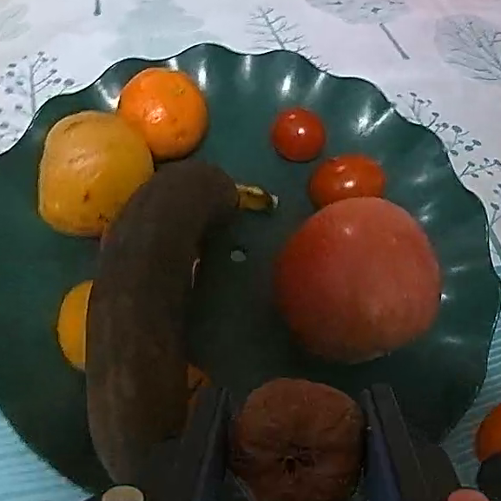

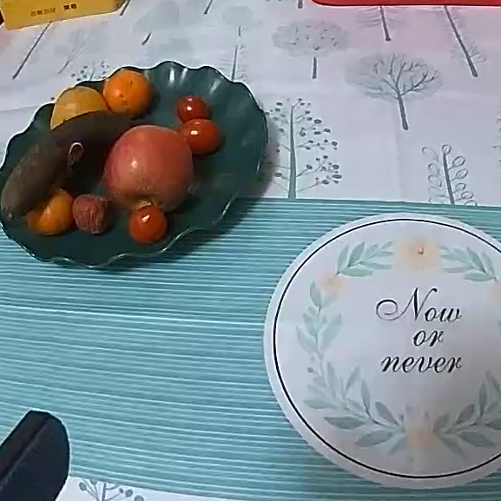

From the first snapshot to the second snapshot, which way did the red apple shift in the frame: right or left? left
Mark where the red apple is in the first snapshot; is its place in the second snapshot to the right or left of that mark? left
